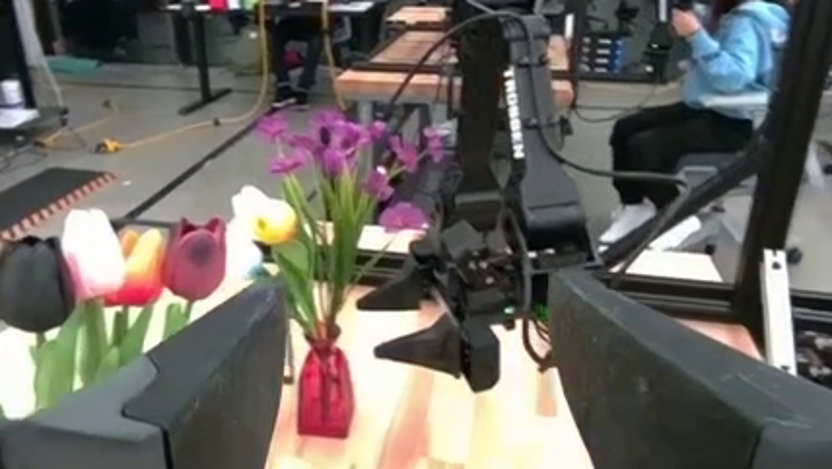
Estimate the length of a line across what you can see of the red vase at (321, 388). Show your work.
Real span: about 5.4 cm
Opposite edges: (298, 388), (352, 388)
Span in pixels = 352 - 298 = 54 px
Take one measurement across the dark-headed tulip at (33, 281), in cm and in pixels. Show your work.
Real span: about 4.5 cm
Opposite edges: (33, 236), (33, 331)
Span in pixels = 331 - 236 = 95 px
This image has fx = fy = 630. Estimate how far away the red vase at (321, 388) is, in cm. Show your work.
Distance from the camera = focal length * real span / span in pixels = 630 * 5.4 / 54 = 63.0 cm
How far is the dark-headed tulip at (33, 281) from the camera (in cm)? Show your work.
Distance from the camera = focal length * real span / span in pixels = 630 * 4.5 / 95 = 29.8 cm
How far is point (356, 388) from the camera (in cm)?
69.8
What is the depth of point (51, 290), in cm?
29.6
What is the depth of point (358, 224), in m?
0.58
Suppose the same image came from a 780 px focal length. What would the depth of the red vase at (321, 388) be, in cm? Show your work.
Distance from the camera = focal length * real span / span in pixels = 780 * 5.4 / 54 = 78.0 cm
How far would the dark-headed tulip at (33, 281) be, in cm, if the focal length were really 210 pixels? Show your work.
Distance from the camera = focal length * real span / span in pixels = 210 * 4.5 / 95 = 9.9 cm
